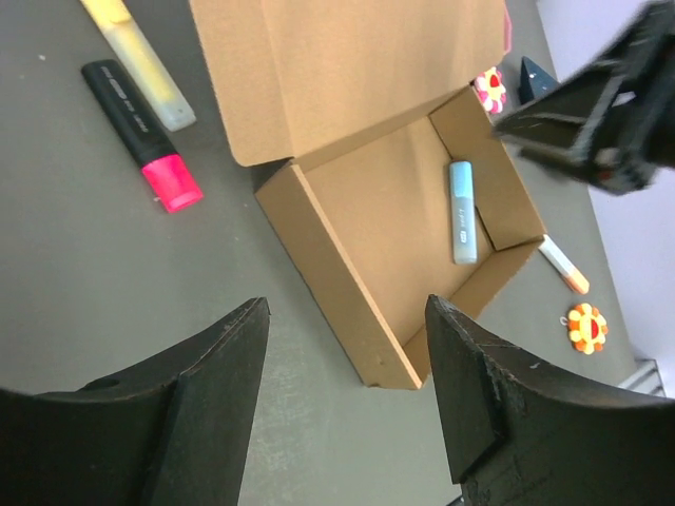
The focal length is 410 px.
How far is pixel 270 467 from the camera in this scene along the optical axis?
0.922ft

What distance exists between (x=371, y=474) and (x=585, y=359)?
1.305 feet

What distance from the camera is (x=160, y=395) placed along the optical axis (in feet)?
0.22

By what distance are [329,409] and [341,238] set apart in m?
0.14

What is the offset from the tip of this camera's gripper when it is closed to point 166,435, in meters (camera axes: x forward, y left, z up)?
(-0.081, 0.030, -0.011)

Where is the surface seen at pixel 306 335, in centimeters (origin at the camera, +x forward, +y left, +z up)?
(31.8, 2.8, -6.3)

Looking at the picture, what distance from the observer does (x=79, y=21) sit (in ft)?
0.88

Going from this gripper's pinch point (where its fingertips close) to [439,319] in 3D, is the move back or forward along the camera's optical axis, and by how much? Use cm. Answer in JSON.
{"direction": "back", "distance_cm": 2.1}

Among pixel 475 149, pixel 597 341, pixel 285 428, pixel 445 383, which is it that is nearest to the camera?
pixel 445 383

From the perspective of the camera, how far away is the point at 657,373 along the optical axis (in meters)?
0.70

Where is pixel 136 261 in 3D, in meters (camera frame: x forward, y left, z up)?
(0.258, 0.130, -0.005)

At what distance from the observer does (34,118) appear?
24.1cm

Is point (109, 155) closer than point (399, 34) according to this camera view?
Yes

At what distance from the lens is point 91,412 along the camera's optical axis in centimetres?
4.9

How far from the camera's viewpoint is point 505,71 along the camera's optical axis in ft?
1.99

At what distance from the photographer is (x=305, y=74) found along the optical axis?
0.861 ft

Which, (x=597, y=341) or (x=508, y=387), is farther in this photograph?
(x=597, y=341)

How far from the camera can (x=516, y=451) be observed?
0.228ft

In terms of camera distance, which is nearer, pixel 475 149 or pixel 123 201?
pixel 123 201

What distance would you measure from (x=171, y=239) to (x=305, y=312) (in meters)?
0.11

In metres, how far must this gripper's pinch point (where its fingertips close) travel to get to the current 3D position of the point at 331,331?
0.19

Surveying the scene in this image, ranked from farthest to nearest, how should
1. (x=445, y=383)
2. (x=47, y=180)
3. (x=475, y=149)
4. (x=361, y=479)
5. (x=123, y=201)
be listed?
(x=475, y=149) > (x=361, y=479) > (x=123, y=201) > (x=47, y=180) > (x=445, y=383)

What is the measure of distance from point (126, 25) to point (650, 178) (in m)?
0.38

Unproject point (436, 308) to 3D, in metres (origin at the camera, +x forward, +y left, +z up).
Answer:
(0.132, -0.030, -0.017)

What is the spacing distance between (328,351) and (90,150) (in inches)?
8.54

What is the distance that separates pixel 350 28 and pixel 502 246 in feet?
0.99

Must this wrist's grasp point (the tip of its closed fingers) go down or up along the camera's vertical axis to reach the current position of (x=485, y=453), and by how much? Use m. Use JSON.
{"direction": "down", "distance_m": 0.022}
